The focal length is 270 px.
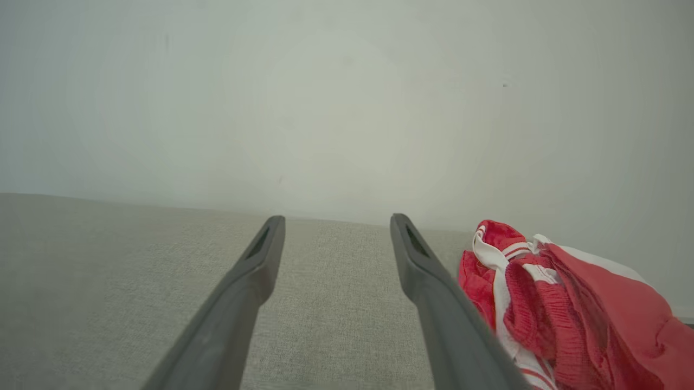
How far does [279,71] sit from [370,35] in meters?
0.16

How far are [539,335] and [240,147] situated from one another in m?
0.52

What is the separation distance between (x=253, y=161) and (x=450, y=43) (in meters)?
0.40

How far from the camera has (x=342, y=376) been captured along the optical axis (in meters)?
0.20

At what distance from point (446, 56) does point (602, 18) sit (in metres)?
0.23

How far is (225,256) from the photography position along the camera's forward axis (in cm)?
31.1

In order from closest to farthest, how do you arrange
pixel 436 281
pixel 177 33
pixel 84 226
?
pixel 436 281 < pixel 84 226 < pixel 177 33

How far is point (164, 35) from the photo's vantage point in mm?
441

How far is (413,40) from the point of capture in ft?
1.35

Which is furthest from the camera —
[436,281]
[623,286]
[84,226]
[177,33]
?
[177,33]

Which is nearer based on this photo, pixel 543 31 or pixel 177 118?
pixel 543 31

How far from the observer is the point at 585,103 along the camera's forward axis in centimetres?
42.4

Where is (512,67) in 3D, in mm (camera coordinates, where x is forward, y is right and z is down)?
(414, 263, -235)

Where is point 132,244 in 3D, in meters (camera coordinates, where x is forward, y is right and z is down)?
(0.321, -0.263, 0.035)

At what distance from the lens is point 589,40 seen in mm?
387

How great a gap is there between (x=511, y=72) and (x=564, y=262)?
0.34 m

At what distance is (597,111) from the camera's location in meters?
0.43

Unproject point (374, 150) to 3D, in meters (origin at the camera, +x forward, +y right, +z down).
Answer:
(0.493, 0.052, -0.120)

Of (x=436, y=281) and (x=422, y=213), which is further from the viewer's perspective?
(x=422, y=213)

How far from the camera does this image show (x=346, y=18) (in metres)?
0.41

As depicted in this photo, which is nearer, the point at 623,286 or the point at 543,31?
the point at 623,286

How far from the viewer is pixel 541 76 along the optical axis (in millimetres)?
415

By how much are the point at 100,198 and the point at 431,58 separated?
2.469 feet
